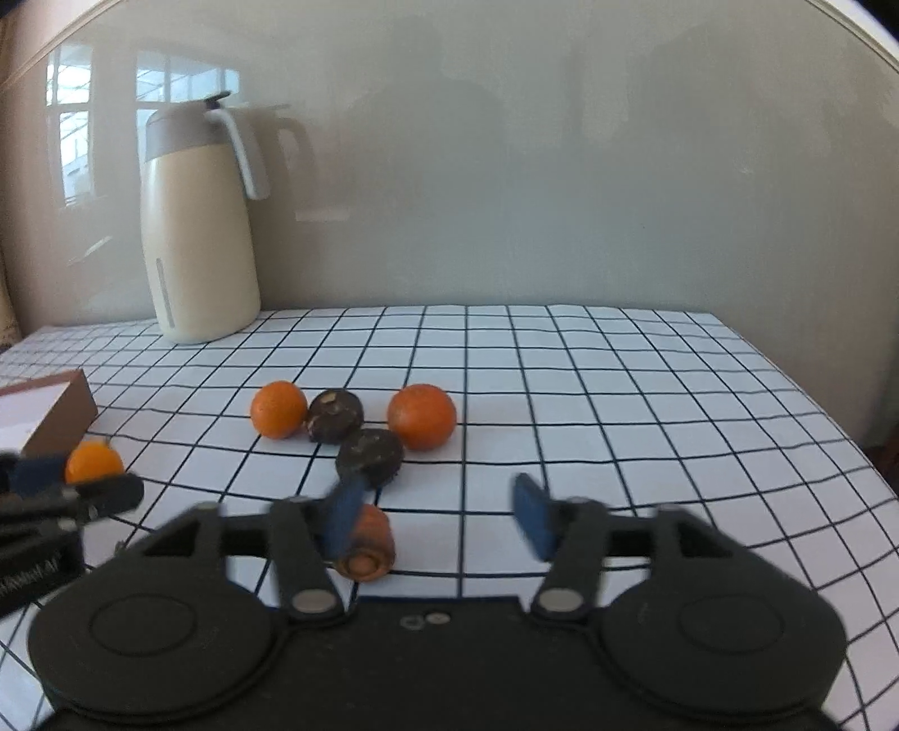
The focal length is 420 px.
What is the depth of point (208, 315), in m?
0.405
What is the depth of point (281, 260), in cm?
48.2
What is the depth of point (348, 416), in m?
0.260
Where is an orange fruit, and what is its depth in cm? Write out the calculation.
Pixel: (420, 412)
Edges: (387, 417), (456, 417)
Apparent span = 456 − 387 = 69 px
Physical span ≈ 4.2 cm
Depth = focal length × physical span ÷ apparent span = 420 × 4.2 ÷ 69 = 25.6 cm
